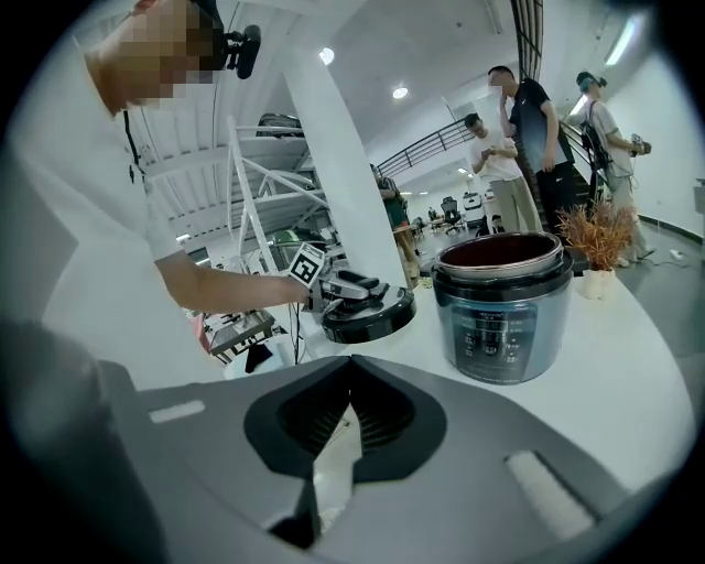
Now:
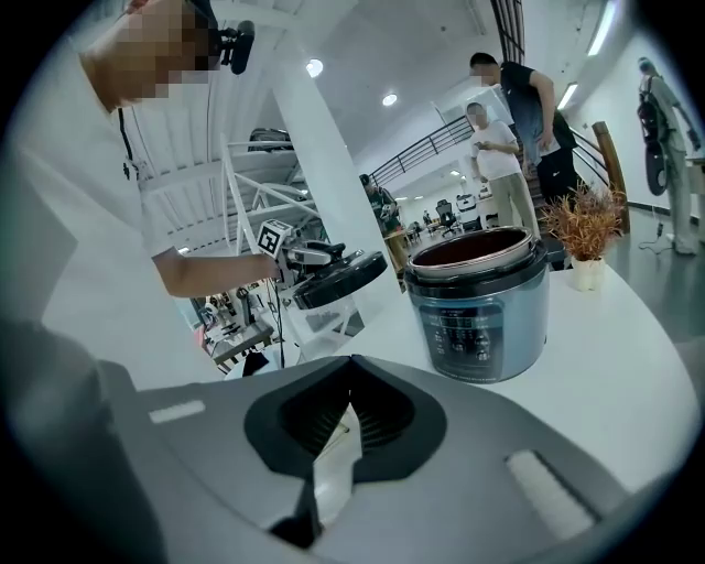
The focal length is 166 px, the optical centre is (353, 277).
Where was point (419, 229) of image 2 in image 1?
[422, 225]
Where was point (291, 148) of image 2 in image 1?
[301, 135]
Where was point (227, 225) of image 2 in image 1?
[230, 212]
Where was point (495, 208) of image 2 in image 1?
[497, 209]
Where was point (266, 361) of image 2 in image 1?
[268, 354]
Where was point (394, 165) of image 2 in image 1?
[401, 159]
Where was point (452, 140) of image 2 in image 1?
[461, 137]
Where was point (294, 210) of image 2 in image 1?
[302, 199]
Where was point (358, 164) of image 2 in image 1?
[368, 155]
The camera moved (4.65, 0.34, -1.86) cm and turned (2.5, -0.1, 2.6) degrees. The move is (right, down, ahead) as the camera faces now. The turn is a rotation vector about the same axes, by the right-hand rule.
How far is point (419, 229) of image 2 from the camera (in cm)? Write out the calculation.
Same point in image 1: (422, 225)
Lens distortion: small
Corrected for the turn = (422, 225) rotated by (-2.5, 0.1, -2.6) degrees = (419, 230)
Shift in y = 230 - 229 = 1 px, too small to triangulate
Estimated depth: about 617.2 cm
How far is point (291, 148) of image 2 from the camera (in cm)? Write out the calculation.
Same point in image 1: (301, 135)
Lens distortion: too large to triangulate
Estimated depth: about 101.8 cm
